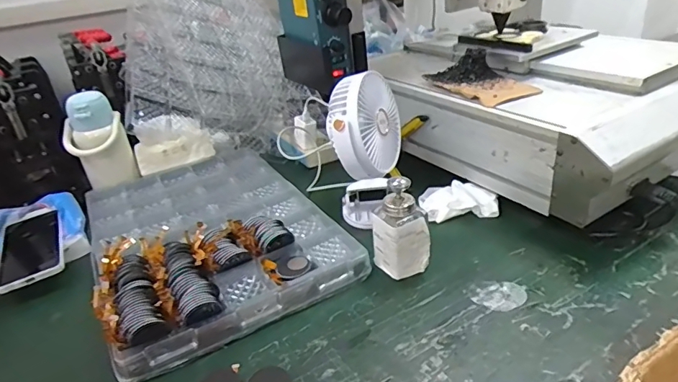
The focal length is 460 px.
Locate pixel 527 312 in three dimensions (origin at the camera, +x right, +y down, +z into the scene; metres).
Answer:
(0.201, 0.129, 0.486)

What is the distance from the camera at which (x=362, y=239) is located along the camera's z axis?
0.637 m

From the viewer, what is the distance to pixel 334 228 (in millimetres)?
621

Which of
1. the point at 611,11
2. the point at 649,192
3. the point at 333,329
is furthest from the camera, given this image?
the point at 611,11

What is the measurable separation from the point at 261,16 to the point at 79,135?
483 millimetres

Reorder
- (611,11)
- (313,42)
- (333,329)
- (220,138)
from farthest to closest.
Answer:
(611,11) > (220,138) > (313,42) > (333,329)

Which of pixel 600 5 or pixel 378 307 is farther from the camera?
pixel 600 5

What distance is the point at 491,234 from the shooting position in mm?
619

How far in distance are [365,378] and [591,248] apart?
33.6cm

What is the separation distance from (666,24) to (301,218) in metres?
1.952

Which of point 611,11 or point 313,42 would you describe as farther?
point 611,11

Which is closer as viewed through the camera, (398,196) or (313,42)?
(398,196)

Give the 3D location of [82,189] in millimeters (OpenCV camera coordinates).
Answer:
(-449, -3, 797)

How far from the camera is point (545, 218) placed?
625 millimetres

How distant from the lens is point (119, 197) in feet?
2.500

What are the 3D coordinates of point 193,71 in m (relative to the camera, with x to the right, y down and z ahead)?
(-0.261, -0.214, 0.818)

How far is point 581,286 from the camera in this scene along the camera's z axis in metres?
0.514

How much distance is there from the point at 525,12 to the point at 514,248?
63.1 cm

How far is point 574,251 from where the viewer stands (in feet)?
1.856

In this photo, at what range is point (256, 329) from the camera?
1.629 ft

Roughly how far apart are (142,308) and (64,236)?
0.267 m

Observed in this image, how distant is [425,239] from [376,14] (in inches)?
36.02

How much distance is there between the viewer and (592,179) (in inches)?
20.59
